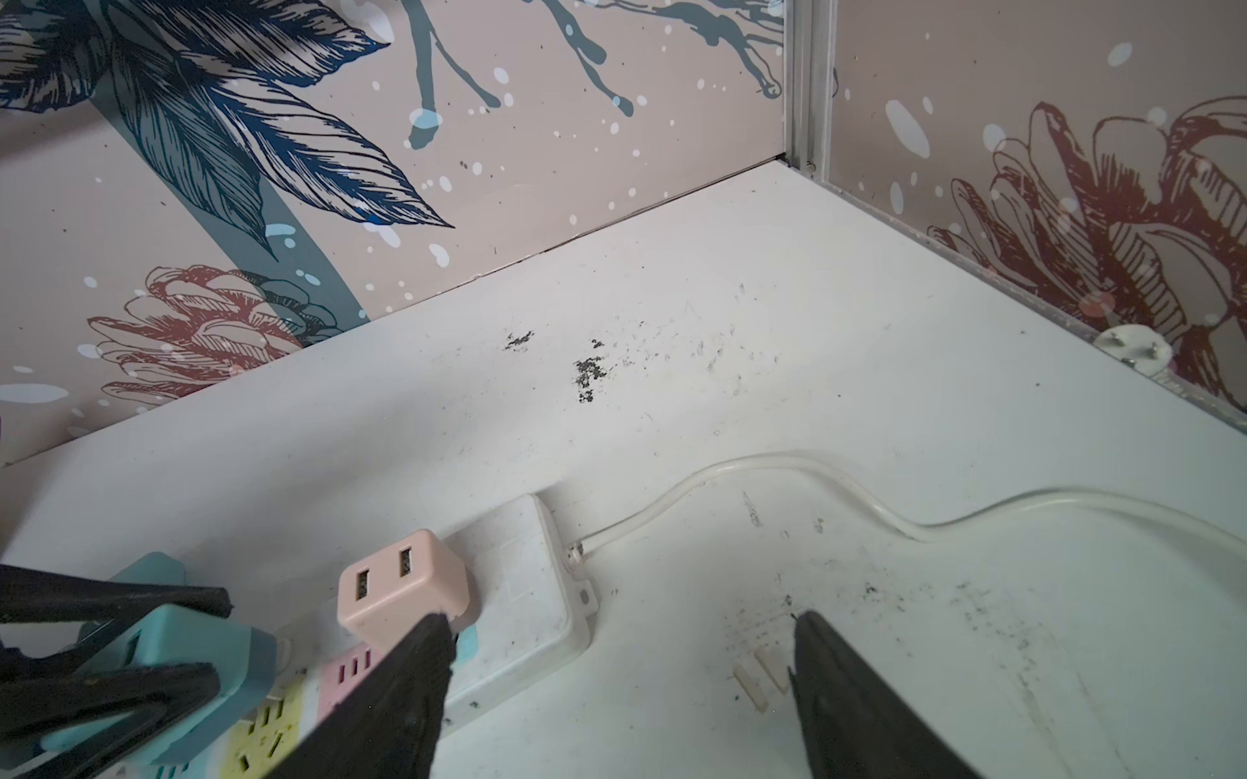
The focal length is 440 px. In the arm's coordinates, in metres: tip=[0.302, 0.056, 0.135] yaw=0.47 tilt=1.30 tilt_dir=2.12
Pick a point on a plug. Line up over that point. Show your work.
Plug: at (409, 580)
Going straight down, the gripper lands at: (702, 748)
Error right in the picture ≈ -0.099 m
Error up in the picture ≈ 0.043 m
Picture right, in the arm's axes = (cos(yaw), sin(yaw)) = (cos(0.47), sin(0.47)) = (0.892, 0.453)
Picture up, in the arm's axes = (-sin(yaw), cos(yaw)) = (-0.453, 0.892)
Move = error right × picture right + error up × picture up = -0.099 × (0.892, 0.453) + 0.043 × (-0.453, 0.892) = (-0.108, -0.006) m
New position = tip + move = (0.302, 0.056) + (-0.108, -0.006) = (0.194, 0.050) m
Length of the move = √((-0.108)² + (-0.006)²) = 0.108 m
Lined up before moving (within 0.02 m)? 0.108 ≥ 0.02, so no
